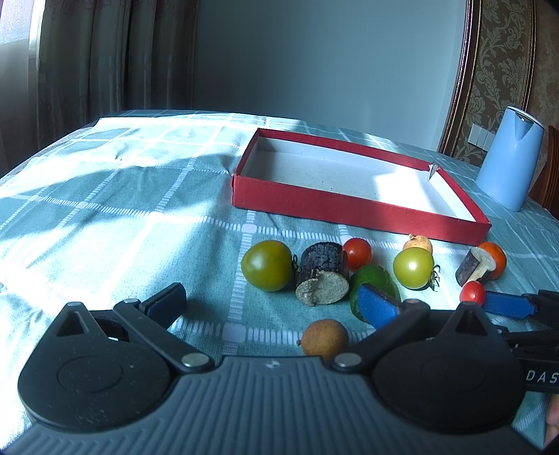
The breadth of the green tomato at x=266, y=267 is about 3.3 cm.
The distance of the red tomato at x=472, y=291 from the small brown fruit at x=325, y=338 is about 14.8 cm.
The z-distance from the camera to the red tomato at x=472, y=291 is 16.6 cm.
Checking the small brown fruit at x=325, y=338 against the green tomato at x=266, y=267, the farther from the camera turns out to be the green tomato.
